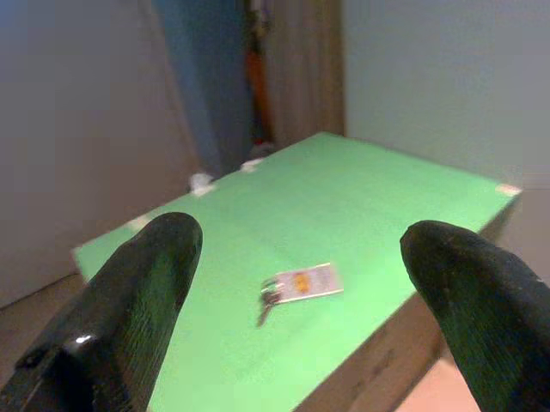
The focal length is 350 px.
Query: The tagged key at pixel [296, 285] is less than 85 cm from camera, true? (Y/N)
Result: Y
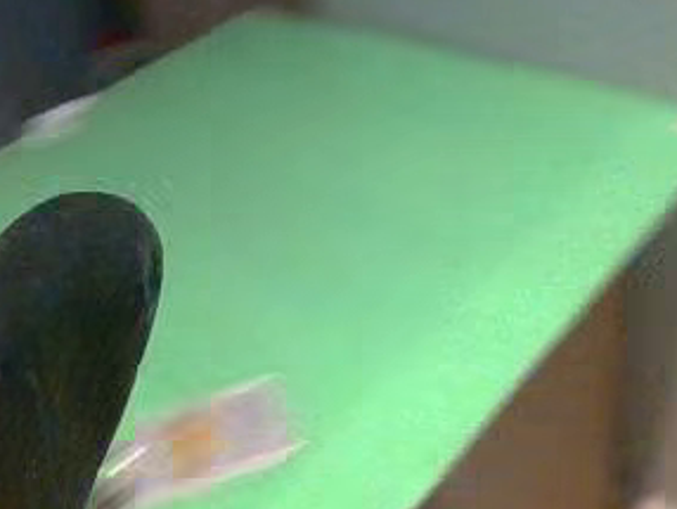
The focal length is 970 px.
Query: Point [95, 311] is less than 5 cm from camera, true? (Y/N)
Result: N
